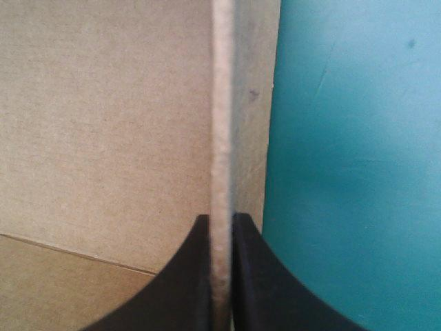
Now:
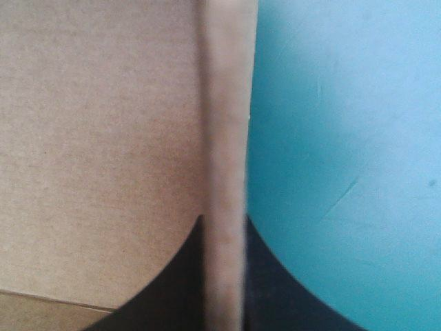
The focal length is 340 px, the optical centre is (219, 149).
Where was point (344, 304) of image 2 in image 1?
[349, 224]
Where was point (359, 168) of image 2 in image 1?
[321, 64]
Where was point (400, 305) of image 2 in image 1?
[412, 210]
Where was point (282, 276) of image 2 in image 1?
on the gripper
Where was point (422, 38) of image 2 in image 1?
out of view
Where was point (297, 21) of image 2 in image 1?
out of view
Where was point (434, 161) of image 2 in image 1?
[398, 29]
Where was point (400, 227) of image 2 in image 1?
[384, 117]
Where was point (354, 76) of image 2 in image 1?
out of view
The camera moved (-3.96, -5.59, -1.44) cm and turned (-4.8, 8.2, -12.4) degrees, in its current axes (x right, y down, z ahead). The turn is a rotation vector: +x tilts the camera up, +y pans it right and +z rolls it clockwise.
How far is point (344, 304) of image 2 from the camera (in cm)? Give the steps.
Match in image 1: (349, 224)
Lens distortion: small
With the camera's turn undone = (349, 224) rotated by (4.8, -8.2, 12.4) degrees = (280, 212)
Disparity in y = 212 - 304 = -92 px
Pixels from centre = 212 - 149 = 63 px
Depth = (focal length × move down - pixels from centre × move ahead) / disparity = (340 × (-5.59) - 63 × (-1.44)) / (-92) = (-1900.6 - (-90.72)) / (-92) = -1809.88 / (-92) = 19.7 cm
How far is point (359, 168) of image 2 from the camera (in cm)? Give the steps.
Match in image 1: (321, 64)
Lens distortion: small
With the camera's turn undone = (321, 64) rotated by (4.8, -8.2, 12.4) degrees = (290, 55)
Disparity in y = 55 - 168 = -113 px
Pixels from centre = 55 - 149 = -94 px
Depth = (focal length × move down - pixels from centre × move ahead) / disparity = (340 × (-5.59) - (-94) × (-1.44)) / (-113) = (-1900.6 - 135.36) / (-113) = -2035.96 / (-113) = 18.0 cm
